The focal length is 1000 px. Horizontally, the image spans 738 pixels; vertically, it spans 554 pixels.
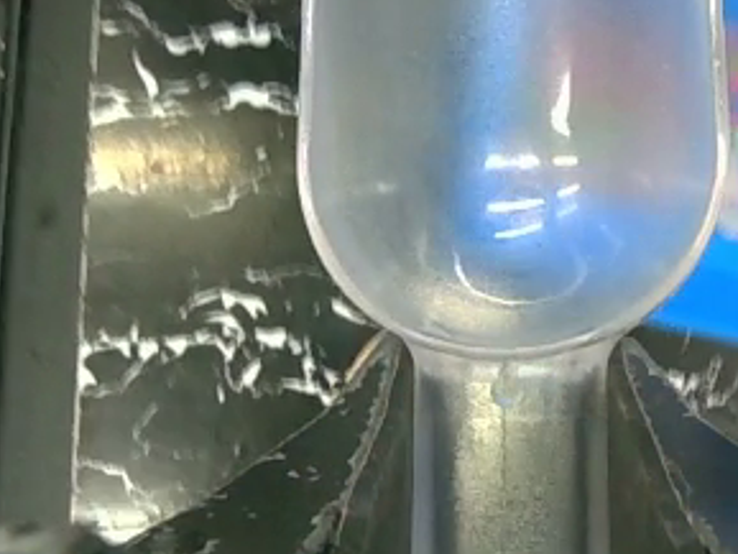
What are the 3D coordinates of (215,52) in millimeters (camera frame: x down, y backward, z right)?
(-115, -525, -77)

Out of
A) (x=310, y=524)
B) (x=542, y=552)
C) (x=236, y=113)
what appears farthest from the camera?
(x=236, y=113)

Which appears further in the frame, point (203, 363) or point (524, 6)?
point (203, 363)

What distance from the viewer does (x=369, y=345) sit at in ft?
1.683

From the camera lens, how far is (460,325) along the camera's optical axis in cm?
12.9

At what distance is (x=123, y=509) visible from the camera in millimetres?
485

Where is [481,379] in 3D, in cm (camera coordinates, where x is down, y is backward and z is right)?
(1.3, -12.9, 1.5)

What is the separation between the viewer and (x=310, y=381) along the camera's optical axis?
0.506m

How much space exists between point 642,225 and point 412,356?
0.115 ft

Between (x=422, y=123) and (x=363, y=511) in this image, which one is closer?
(x=363, y=511)

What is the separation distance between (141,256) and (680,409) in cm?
42.2

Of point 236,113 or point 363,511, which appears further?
point 236,113

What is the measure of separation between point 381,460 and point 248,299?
0.414 metres

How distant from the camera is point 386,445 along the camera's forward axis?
0.338ft

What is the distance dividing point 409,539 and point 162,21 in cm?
45.0

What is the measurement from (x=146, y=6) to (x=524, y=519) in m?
0.451

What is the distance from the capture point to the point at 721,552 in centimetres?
6.9

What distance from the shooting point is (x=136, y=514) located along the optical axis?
0.485 metres

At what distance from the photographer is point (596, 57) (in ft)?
0.438

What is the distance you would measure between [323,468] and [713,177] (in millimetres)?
69

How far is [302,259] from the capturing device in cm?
51.6

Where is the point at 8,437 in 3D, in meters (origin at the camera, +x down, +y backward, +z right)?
(0.072, -0.485, -0.160)

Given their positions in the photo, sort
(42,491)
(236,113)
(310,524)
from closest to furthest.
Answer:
1. (310,524)
2. (42,491)
3. (236,113)
